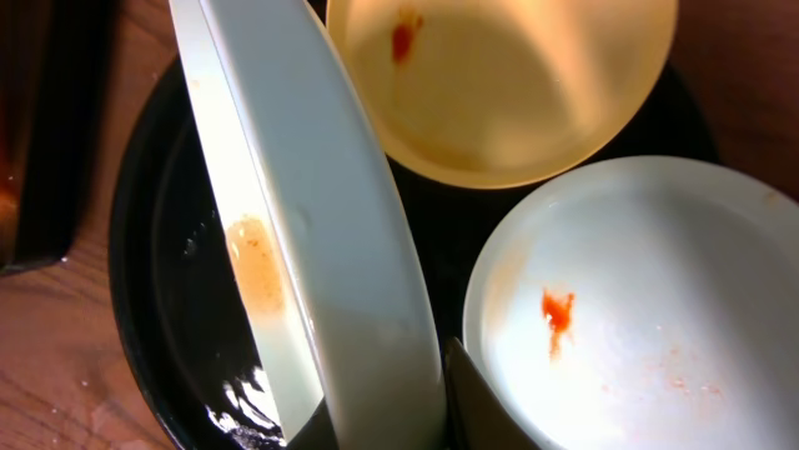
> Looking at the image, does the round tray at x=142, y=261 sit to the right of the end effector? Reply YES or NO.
NO.
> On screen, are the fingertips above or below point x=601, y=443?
Above.
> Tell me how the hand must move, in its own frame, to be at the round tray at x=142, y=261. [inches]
Left: 6.4 in, down: 2.3 in, forward: 5.9 in.
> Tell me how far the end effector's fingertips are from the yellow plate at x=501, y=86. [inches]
Approx. 7.8 in.
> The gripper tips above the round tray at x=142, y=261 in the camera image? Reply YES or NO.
NO.
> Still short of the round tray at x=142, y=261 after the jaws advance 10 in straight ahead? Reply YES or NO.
NO.
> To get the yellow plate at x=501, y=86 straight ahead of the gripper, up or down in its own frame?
Up.
